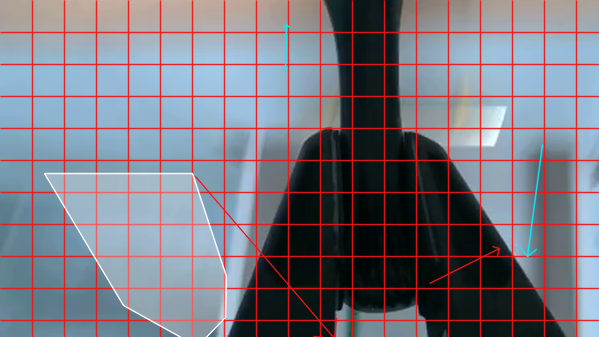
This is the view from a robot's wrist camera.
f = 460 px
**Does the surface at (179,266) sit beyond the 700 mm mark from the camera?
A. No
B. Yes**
B.

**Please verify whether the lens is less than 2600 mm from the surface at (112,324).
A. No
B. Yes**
B.

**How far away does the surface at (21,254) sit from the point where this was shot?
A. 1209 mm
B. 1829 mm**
A.

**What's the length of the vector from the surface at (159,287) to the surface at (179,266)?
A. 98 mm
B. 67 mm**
B.

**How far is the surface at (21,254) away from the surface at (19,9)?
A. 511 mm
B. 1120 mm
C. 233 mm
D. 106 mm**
B.

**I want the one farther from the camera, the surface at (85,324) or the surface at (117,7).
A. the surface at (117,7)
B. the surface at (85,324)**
B.

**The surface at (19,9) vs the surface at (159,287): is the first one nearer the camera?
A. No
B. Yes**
B.

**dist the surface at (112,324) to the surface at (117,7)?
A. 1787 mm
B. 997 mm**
B.

